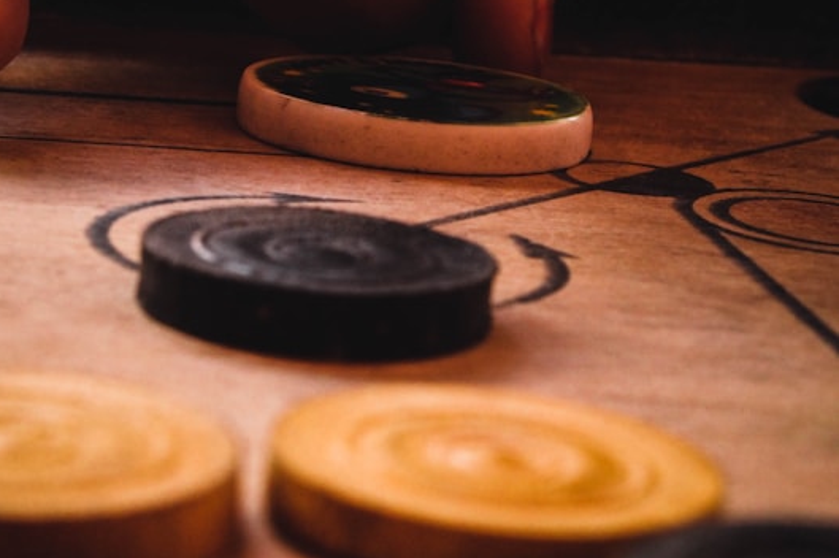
what depth is the carrom striker at
Answer in a sentence.
Answer: It's about 25.9 cm away.
what depth is the yellow carrom coin at [481, 485] at
Answer in a sentence.
Answer: It's about 16.4 cm away.
what depth is the black carrom coin at [316, 282] at
Answer in a sentence.
Answer: It's about 19.3 cm away.
what depth is pixel [111, 287] at
Answer in a sentence.
Answer: It's about 20.4 cm away.
